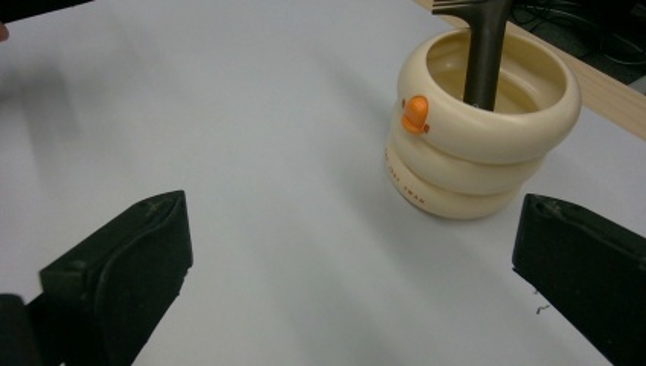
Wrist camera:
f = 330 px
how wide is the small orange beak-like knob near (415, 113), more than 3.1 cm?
No
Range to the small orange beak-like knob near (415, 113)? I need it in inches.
7.3 in
